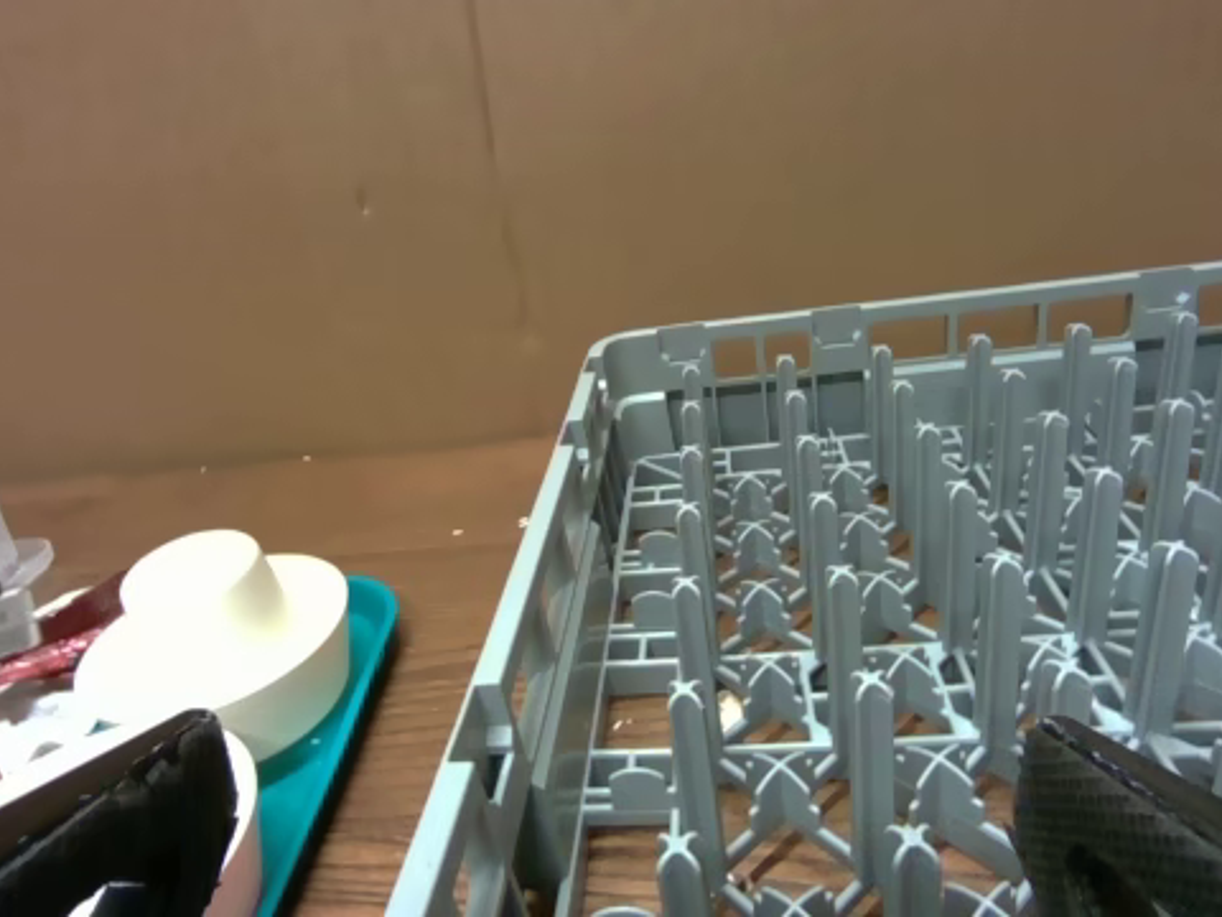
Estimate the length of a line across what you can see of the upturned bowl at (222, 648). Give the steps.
Physical span ≈ 9.6 cm
Edge pixels: (122, 611), (347, 674)
Span in pixels = √((347 - 122)² + (674 - 611)²) = 234 px
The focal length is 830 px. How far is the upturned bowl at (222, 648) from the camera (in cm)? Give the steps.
Distance = focal length · physical span / span in pixels = 830 · 9.6 / 234 = 34.1 cm
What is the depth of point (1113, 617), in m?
0.351
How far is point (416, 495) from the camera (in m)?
0.591
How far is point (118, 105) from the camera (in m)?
0.575
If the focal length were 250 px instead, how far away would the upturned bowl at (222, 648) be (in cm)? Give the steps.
Distance = focal length · physical span / span in pixels = 250 · 9.6 / 234 = 10.3 cm
